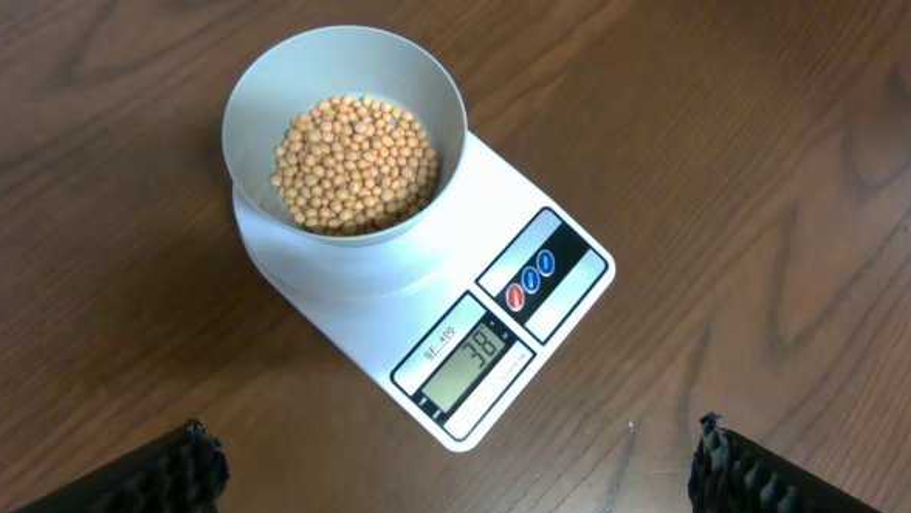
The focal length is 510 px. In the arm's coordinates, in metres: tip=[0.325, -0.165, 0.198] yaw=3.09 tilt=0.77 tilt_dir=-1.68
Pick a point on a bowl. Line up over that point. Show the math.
Bowl: at (354, 61)
Spot straight below the gripper: (433, 445)
Offset right in the image ≈ -0.052 m
Offset up in the image ≈ 0.204 m
Image right, in the arm's axes = (cos(yaw), sin(yaw)) = (cos(3.09), sin(3.09)) = (-0.999, 0.052)
Image up, in the arm's axes = (-sin(yaw), cos(yaw)) = (-0.052, -0.999)
Move = offset right × image right + offset up × image up = -0.052 × (-0.999, 0.052) + 0.204 × (-0.052, -0.999) = (0.041, -0.206) m
Goal = tip + move = (0.325, -0.165) + (0.041, -0.206) = (0.366, -0.371) m
Distance to move = √(0.041² + (-0.206)²) = 0.210 m
Already lined up (within 0.02 m)? 0.210 ≥ 0.02, so no
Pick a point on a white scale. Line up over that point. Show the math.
White scale: at (450, 304)
Spot straight below the gripper: (433, 445)
Offset right in the image ≈ 0.007 m
Offset up in the image ≈ 0.077 m
Image right, in the arm's axes = (cos(yaw), sin(yaw)) = (cos(3.09), sin(3.09)) = (-0.999, 0.052)
Image up, in the arm's axes = (-sin(yaw), cos(yaw)) = (-0.052, -0.999)
Move = offset right × image right + offset up × image up = 0.007 × (-0.999, 0.052) + 0.077 × (-0.052, -0.999) = (-0.011, -0.077) m
Goal = tip + move = (0.325, -0.165) + (-0.011, -0.077) = (0.314, -0.242) m
Distance to move = √((-0.011)² + (-0.077)²) = 0.078 m
Already lined up (within 0.02 m)? 0.078 ≥ 0.02, so no
